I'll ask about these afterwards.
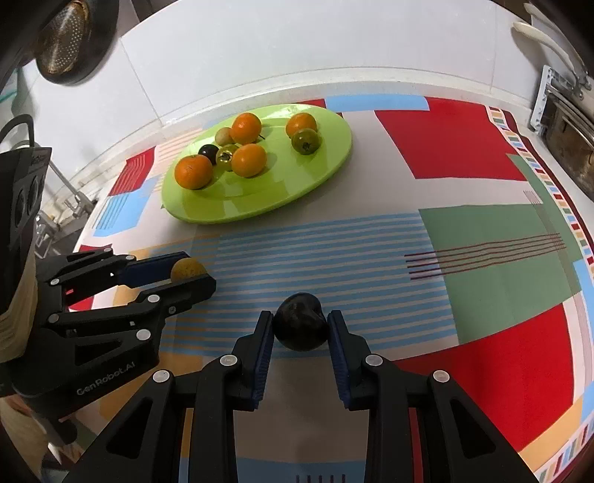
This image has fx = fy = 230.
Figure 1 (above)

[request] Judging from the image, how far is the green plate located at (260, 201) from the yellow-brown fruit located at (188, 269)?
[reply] Approximately 7.8 cm
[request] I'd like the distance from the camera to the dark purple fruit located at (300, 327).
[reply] Approximately 10.4 cm
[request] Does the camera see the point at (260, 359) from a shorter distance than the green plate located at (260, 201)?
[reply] Yes
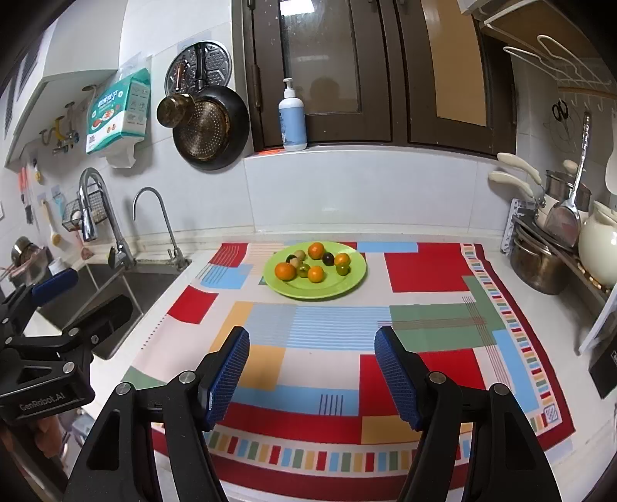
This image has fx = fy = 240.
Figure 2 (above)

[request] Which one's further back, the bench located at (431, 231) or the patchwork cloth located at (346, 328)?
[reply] The bench
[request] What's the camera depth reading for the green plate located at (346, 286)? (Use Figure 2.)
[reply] Approximately 44.0 cm
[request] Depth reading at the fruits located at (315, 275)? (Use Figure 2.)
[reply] Approximately 46.6 cm
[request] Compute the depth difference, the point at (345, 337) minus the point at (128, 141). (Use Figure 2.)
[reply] Approximately -7.9 cm
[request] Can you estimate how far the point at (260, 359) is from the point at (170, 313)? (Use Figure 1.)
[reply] Approximately 6.6 cm
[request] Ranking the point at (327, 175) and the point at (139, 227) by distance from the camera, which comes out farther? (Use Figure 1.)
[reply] The point at (139, 227)
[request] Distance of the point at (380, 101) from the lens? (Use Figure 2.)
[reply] Approximately 46.3 cm
